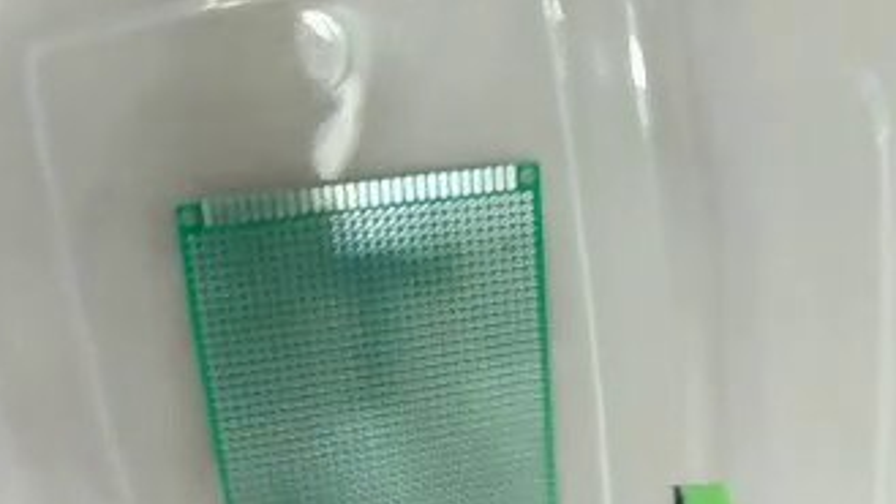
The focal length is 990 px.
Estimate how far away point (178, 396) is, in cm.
21.8
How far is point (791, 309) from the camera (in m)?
0.22
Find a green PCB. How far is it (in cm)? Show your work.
Pixel: (371, 314)
Endpoints: (213, 433), (548, 389)
Apparent size = √((548 − 213)² + (433 − 389)²) = 338 px
Actual size ≈ 8.1 cm
Distance from the camera = focal length × actual size / apparent size = 990 × 8.1 / 338 = 23.7 cm
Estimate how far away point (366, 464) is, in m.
0.23
